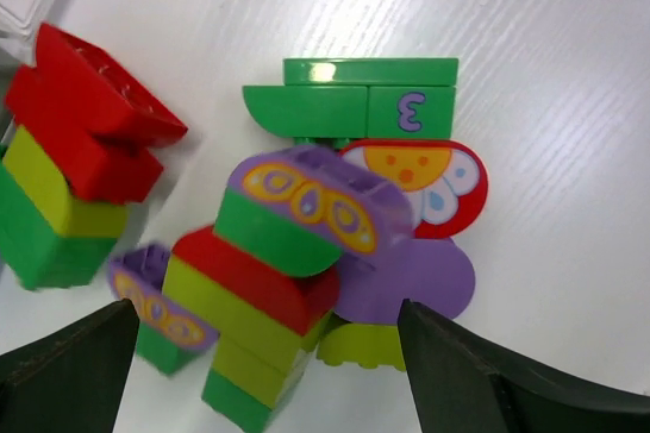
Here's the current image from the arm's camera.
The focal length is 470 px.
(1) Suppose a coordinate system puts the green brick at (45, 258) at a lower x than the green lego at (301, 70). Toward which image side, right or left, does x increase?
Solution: right
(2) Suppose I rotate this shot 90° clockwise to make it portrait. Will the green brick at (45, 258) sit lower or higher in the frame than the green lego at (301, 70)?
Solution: higher
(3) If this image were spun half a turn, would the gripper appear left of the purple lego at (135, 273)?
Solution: yes
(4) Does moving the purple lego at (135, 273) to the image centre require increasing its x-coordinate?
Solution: yes
